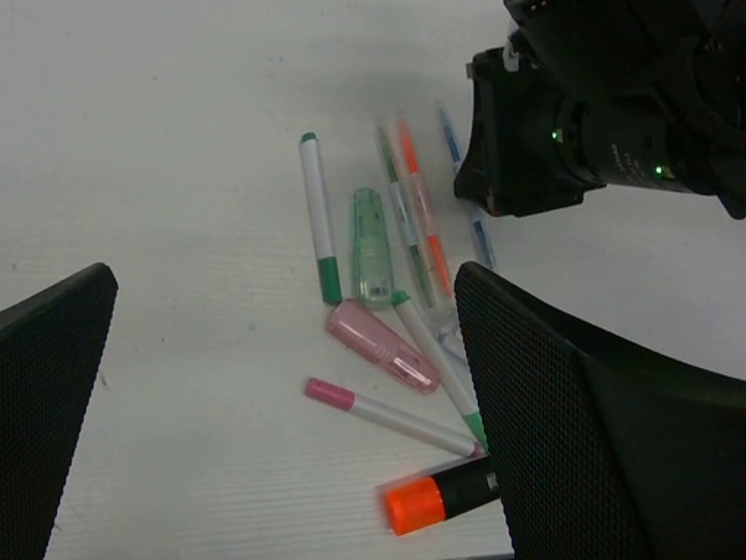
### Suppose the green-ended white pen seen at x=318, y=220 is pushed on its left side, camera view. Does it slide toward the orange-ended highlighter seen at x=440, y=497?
yes

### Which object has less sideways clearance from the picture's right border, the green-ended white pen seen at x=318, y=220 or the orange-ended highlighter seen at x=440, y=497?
the orange-ended highlighter

